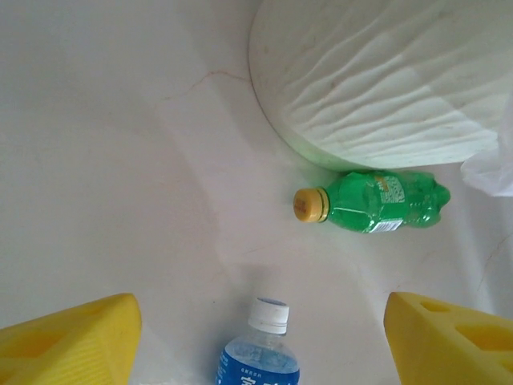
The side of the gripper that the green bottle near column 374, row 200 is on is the right.
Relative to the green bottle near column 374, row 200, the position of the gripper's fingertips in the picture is lower.
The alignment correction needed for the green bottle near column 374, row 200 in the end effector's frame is 10.0 cm to the right and 5.5 cm down.
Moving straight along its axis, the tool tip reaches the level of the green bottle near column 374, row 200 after 17.7 cm.
